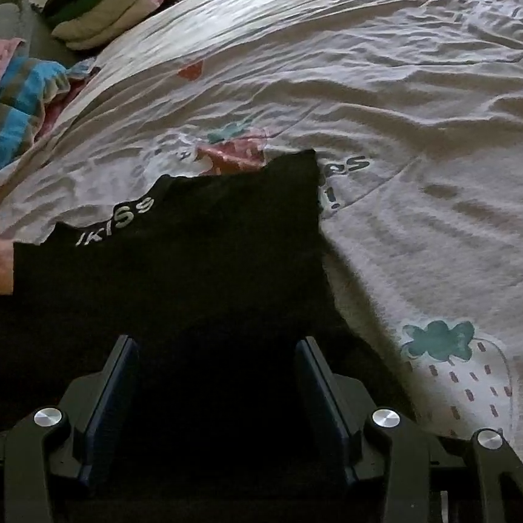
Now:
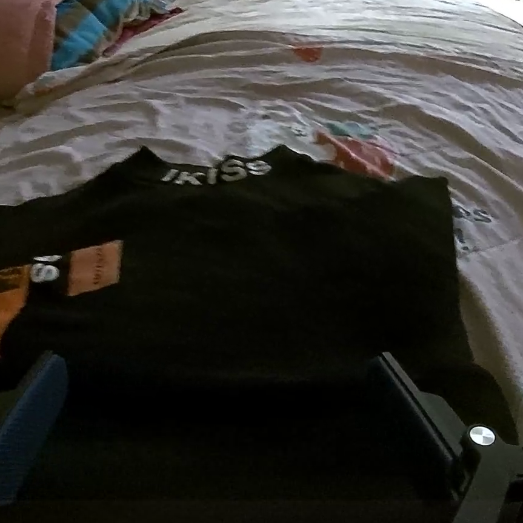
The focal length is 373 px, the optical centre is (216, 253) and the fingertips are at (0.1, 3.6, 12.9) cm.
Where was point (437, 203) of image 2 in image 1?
[301, 173]
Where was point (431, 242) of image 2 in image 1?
[293, 217]
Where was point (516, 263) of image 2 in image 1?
[401, 198]
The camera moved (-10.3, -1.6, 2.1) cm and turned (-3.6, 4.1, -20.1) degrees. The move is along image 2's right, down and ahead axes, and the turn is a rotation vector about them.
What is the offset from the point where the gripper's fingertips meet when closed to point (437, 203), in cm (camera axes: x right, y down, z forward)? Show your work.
In image 1: (301, 173)
Lens distortion: too large to triangulate
Depth by eye ≈ 22.7 cm
Right of the camera ≈ 15.5 cm
Down from the camera ≈ -3.5 cm
From the fingertips = (right, down, depth) − fingertips = (15.5, -3.5, 22.7) − (0.1, 3.6, 12.9) = (15.4, -7.1, 9.8) cm
Between the fingers? no
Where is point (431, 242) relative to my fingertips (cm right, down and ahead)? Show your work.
In image 1: (293, 217)
Lens distortion: too large to triangulate
Depth by eye ≈ 20.7 cm
Right of the camera ≈ 13.6 cm
Down from the camera ≈ -0.7 cm
From the fingertips = (right, down, depth) − fingertips = (13.6, -0.7, 20.7) − (0.1, 3.6, 12.9) = (13.5, -4.3, 7.8) cm
Between the fingers? no
